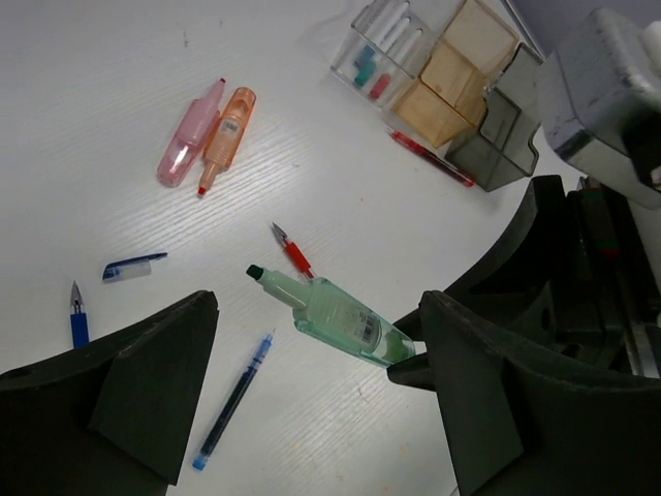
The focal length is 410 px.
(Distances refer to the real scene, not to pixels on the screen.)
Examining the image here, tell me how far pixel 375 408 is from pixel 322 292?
23.2 centimetres

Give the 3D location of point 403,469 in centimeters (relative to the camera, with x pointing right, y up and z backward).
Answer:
(6.6, -20.3, -37.7)

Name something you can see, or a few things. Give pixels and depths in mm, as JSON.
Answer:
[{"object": "containers", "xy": [444, 78], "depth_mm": 500}, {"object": "blue cap", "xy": [135, 269], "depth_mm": 325}, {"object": "marker", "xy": [341, 321], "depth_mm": 191}, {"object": "blue pen", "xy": [232, 404], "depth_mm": 329}, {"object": "orange highlighter", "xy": [228, 128], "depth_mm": 367}]

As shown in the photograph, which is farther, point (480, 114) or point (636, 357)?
point (480, 114)

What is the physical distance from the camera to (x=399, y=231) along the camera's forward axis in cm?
42.9

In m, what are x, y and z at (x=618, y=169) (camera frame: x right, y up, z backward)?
(0.069, 0.020, -0.096)

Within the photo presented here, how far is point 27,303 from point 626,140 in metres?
0.359

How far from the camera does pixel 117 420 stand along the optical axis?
0.269 feet

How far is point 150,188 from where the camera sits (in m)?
0.342

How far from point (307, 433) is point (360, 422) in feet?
0.171

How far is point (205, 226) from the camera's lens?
353mm

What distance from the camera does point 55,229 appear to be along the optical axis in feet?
1.013

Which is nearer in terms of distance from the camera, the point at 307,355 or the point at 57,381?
the point at 57,381

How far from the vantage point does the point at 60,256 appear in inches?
12.07

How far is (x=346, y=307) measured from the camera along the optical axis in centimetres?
19.5

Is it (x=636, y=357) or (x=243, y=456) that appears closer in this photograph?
(x=636, y=357)

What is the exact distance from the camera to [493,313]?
0.191m

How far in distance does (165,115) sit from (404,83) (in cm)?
23.9
